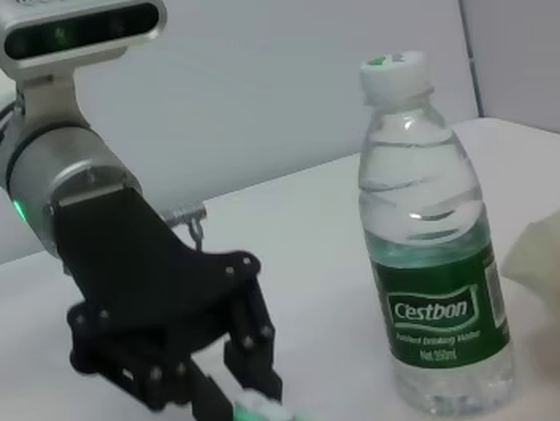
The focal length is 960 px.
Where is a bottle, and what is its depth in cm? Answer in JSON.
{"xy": [419, 194], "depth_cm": 45.0}
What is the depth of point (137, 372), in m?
0.397
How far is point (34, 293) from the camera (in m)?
0.782
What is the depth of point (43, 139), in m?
0.480
